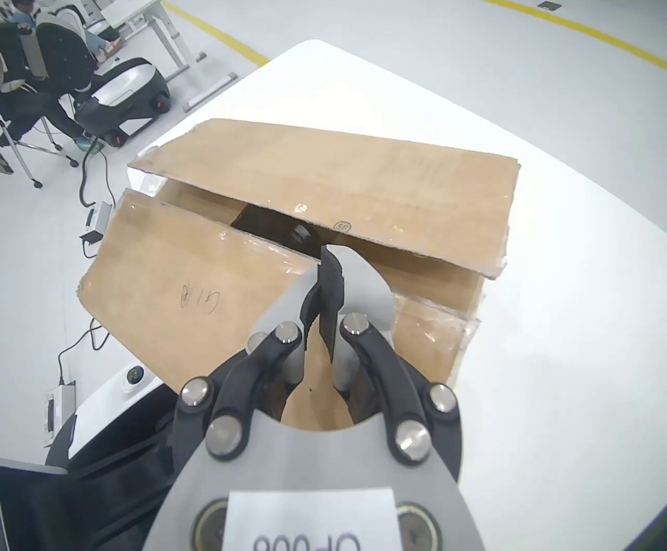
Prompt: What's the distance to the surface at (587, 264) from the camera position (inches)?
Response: 10.3 inches

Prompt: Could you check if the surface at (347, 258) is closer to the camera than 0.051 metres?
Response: No

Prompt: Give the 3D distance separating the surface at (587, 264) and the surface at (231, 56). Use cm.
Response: 269.9 centimetres

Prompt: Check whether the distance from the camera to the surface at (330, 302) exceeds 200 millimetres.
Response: No

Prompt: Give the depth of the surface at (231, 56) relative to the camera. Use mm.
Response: 2004 millimetres

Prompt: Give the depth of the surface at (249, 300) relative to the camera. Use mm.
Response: 156 millimetres

